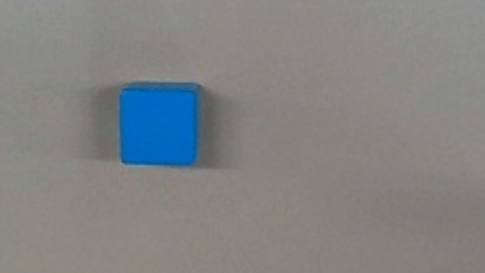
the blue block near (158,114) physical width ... 5 centimeters
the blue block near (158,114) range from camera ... 49 centimeters
